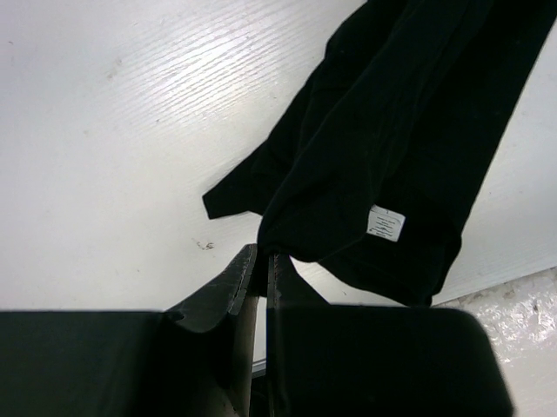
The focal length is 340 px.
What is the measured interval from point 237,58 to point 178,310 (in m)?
0.274

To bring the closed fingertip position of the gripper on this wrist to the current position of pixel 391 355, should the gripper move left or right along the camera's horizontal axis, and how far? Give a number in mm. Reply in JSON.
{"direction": "right", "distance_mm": 16}

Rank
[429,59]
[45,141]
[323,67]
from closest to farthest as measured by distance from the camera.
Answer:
[429,59]
[323,67]
[45,141]

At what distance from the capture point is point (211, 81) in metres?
0.307

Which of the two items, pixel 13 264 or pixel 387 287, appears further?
pixel 13 264

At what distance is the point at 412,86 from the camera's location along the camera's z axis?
25.6 centimetres

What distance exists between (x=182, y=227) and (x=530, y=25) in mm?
338

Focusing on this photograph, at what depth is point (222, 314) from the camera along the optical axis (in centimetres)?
7.8

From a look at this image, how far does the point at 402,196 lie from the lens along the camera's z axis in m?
0.289

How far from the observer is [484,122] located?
275 mm

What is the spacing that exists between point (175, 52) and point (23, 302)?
12.99 inches

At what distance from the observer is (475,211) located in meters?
0.307

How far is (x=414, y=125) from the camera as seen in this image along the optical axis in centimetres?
27.6

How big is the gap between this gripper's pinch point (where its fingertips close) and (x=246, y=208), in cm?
18.0

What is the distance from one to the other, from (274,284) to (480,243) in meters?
0.289

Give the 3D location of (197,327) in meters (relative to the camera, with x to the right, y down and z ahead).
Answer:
(-0.014, 0.021, 0.062)

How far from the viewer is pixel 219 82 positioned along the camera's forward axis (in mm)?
307

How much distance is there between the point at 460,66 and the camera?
26.6 cm

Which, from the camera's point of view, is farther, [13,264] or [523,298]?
[13,264]

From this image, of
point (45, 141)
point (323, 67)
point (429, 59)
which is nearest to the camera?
point (429, 59)

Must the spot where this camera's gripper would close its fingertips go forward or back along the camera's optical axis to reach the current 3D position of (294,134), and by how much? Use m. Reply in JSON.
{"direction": "forward", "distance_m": 0.149}

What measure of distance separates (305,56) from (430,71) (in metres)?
0.102

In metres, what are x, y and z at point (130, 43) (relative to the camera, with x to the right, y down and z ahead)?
(-0.132, -0.156, 0.307)

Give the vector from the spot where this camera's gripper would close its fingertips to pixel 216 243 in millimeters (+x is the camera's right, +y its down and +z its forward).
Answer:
(-54, 13, 194)

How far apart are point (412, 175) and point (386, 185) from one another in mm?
22

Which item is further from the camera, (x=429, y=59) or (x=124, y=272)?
(x=124, y=272)

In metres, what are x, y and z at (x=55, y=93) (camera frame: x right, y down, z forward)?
(-0.214, -0.117, 0.327)
